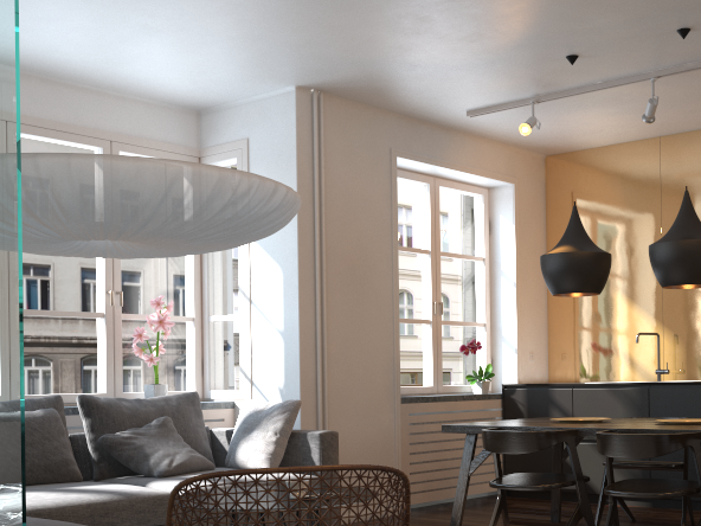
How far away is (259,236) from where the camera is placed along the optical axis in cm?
409

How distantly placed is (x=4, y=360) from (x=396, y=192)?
17.6ft

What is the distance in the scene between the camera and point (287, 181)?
22.2 feet

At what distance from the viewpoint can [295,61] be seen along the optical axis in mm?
6262

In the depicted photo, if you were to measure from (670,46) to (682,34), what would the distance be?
0.29 meters

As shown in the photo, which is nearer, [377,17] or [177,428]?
[377,17]

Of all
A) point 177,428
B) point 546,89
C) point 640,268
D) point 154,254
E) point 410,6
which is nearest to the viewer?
point 154,254

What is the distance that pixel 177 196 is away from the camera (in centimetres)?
348

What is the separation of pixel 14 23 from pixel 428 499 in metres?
5.72

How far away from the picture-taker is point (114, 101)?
6.94 m

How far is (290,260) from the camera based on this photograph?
6.70 metres

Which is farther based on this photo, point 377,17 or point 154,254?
point 377,17

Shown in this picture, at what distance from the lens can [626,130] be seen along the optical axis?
7.92m

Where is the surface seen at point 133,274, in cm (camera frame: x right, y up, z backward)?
(-1106, -65, -5499)

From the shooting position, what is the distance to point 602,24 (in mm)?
5572

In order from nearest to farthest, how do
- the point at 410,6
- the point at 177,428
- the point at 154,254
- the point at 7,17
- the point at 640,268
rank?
the point at 7,17 → the point at 154,254 → the point at 410,6 → the point at 177,428 → the point at 640,268

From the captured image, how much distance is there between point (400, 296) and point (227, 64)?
153ft

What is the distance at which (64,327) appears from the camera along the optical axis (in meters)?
53.6

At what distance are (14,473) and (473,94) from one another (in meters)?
5.26

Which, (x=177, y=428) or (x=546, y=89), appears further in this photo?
(x=546, y=89)

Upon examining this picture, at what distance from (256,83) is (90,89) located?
1032 millimetres

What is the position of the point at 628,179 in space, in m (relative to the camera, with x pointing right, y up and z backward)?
(2.20, 0.66, -8.25)

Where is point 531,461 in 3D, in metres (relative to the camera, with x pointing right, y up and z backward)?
(1.38, -1.51, -7.84)
